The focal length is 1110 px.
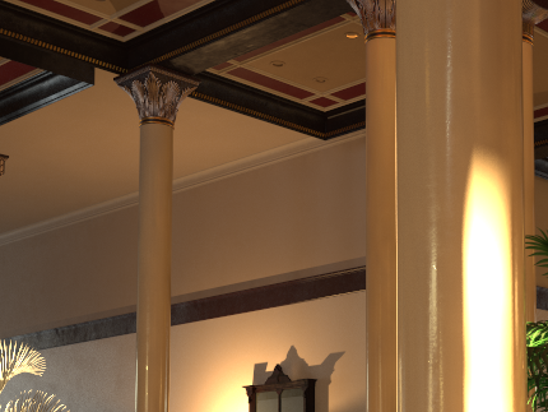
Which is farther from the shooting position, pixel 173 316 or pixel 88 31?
pixel 173 316

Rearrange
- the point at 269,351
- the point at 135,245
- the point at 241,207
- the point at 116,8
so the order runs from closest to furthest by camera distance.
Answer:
the point at 116,8 → the point at 269,351 → the point at 241,207 → the point at 135,245

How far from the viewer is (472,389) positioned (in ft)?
8.99

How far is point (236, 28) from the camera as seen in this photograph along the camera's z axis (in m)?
11.7

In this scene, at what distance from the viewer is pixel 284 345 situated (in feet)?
52.2

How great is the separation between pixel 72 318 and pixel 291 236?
18.5 ft

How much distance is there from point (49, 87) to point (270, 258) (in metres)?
4.10

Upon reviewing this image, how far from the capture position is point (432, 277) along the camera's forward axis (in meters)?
2.85

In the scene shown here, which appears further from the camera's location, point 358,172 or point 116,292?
point 116,292

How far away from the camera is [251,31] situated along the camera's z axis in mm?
11695

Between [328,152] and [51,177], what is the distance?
4.91 metres

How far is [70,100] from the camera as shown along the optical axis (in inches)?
594

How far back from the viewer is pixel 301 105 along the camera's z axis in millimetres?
14521

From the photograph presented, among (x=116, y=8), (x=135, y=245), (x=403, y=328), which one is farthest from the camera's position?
(x=135, y=245)

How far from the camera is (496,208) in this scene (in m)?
2.87

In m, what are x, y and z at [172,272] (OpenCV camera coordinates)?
(-1.57, 1.07, 18.18)

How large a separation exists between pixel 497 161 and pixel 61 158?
49.5 ft

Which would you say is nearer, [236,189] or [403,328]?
[403,328]

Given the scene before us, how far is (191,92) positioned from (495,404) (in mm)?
11083

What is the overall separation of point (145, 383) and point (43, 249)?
9.64 meters

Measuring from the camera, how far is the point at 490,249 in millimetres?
2840

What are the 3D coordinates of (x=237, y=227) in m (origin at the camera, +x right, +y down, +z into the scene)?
(-0.53, 0.34, 17.14)

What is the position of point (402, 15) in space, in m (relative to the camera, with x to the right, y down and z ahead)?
(0.34, -0.51, 3.11)
